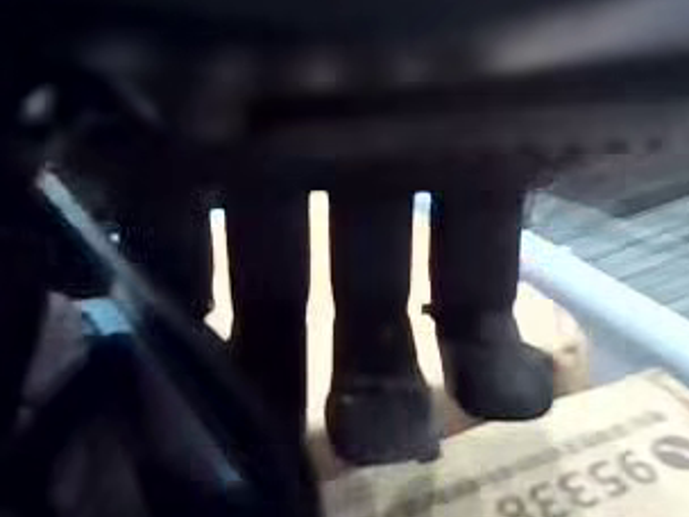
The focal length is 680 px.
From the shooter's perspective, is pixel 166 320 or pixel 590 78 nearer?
pixel 590 78

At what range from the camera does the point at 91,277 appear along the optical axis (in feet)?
0.257

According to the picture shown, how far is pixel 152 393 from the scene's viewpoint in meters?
0.087

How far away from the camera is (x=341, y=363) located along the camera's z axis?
0.346 ft

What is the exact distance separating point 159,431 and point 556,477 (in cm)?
7.1

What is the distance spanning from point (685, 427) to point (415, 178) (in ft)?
0.285

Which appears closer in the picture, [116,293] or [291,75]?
[291,75]

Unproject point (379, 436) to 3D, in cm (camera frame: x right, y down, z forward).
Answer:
(0.6, 2.7, 10.2)

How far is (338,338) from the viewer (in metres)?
0.105

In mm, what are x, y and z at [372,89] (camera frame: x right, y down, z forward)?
(2, -13, 59)

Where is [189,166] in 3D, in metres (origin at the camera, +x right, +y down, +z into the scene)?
(-0.016, -0.009, 0.070)

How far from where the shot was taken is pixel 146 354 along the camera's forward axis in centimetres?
8.8

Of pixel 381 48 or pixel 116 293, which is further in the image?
pixel 116 293

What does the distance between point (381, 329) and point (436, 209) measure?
0.064 feet

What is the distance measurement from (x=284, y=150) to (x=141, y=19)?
19 millimetres

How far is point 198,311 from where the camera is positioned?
0.308 feet

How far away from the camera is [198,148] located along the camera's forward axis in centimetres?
6.5

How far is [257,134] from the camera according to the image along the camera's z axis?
0.064 metres

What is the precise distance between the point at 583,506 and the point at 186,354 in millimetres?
71

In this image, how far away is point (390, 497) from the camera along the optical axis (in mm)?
115

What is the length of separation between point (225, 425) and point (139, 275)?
0.023 m
